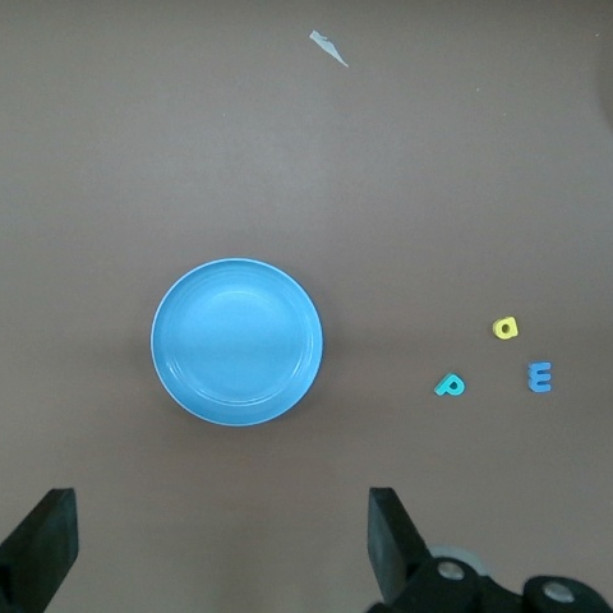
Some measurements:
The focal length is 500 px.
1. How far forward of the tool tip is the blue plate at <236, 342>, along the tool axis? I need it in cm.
Estimated 42.6 cm.
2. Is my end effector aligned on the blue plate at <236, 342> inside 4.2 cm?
yes
